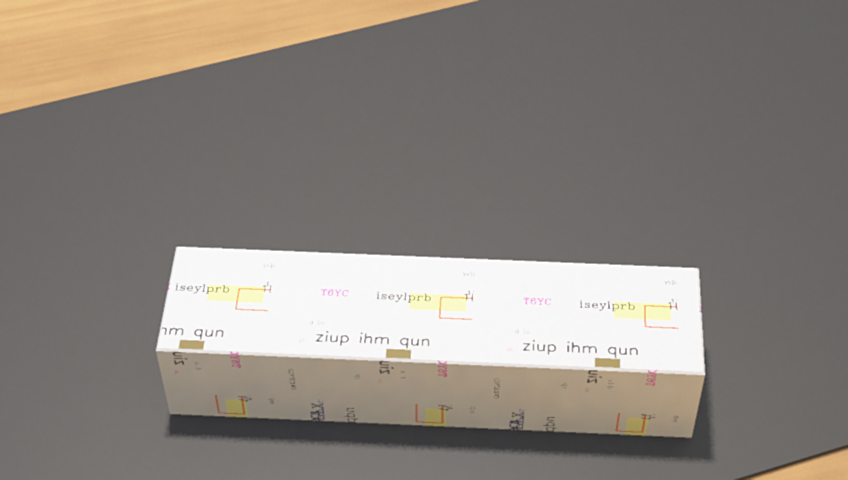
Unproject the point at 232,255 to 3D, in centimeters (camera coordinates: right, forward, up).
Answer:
(-6.8, 59.7, -0.6)

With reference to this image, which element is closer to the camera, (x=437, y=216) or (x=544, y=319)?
(x=544, y=319)

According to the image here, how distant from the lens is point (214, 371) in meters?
0.579

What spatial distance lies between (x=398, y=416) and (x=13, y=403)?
0.140 metres

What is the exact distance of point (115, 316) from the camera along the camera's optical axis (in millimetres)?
631

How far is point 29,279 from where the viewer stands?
642 mm

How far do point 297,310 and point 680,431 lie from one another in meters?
0.142

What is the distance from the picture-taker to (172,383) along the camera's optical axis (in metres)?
0.587

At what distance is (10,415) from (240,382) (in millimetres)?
88

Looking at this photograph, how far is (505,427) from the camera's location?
59.6 cm

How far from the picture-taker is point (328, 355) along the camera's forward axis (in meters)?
0.569

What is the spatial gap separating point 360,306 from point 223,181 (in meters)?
0.118

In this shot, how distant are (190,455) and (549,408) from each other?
12.8cm

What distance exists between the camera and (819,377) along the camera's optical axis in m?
0.611

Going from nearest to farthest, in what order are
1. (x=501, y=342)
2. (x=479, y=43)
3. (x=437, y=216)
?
(x=501, y=342) < (x=437, y=216) < (x=479, y=43)

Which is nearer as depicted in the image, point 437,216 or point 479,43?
point 437,216

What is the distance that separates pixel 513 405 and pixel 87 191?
202 mm

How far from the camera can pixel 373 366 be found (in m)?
0.572

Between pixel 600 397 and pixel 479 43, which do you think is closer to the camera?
pixel 600 397

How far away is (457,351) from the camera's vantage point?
22.44 inches

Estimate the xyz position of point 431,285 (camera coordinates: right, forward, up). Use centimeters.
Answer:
(0.3, 58.8, -1.6)

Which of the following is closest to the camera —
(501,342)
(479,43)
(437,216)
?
(501,342)

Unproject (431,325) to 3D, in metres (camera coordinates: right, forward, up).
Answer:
(0.003, 0.577, -0.029)
